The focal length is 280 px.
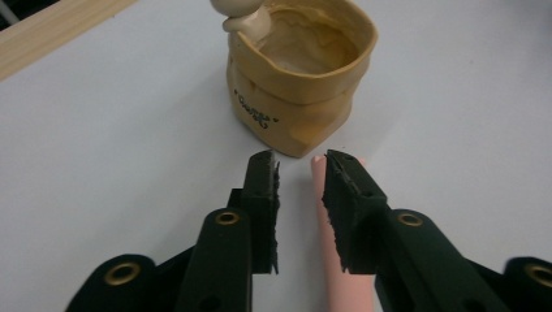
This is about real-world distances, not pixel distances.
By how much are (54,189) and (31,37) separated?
199 mm

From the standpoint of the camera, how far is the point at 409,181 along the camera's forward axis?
0.19 meters

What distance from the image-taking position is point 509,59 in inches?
9.77

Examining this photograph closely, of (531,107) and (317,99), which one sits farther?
(531,107)

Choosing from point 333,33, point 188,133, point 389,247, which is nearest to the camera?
point 389,247

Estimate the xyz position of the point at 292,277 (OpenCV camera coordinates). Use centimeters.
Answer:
(0.9, 6.9, 15.9)

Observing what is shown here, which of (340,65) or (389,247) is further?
(340,65)

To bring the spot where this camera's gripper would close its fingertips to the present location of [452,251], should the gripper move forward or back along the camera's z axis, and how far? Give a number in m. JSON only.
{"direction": "back", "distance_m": 0.053}

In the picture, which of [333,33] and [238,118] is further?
[238,118]

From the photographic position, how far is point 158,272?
0.204 ft

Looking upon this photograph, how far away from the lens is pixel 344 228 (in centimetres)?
8.5

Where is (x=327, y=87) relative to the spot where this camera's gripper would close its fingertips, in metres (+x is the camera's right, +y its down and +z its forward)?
(0.015, -0.040, 0.021)

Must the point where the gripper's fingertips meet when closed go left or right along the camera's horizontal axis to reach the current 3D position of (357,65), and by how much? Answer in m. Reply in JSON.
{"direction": "right", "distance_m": 0.029}

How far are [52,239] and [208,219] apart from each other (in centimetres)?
15.0

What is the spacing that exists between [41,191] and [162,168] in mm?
76

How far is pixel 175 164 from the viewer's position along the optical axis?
190mm

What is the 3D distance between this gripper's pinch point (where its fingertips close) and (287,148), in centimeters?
7.0

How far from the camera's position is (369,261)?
0.263 ft

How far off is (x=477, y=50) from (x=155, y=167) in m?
0.29

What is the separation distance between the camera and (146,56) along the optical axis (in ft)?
0.78

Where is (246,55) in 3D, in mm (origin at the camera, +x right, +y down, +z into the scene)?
(-14, -50, 139)

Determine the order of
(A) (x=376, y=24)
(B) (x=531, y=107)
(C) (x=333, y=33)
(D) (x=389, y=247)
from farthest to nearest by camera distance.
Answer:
1. (A) (x=376, y=24)
2. (B) (x=531, y=107)
3. (C) (x=333, y=33)
4. (D) (x=389, y=247)

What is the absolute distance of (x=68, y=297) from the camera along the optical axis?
5.95 inches

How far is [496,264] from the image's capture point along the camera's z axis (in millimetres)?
166

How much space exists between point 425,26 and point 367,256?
0.873 ft

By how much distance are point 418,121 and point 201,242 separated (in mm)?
200

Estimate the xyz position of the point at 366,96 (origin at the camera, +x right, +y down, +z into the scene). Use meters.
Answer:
(0.072, -0.047, 0.223)
